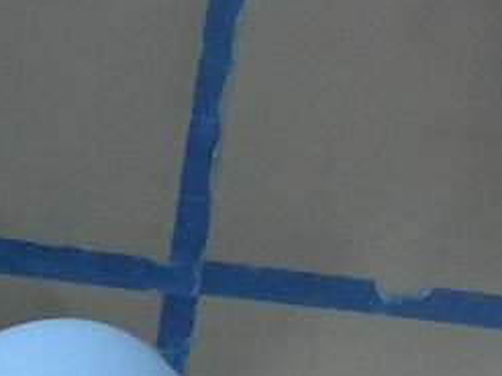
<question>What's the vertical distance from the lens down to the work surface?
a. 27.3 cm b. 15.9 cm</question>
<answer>a</answer>
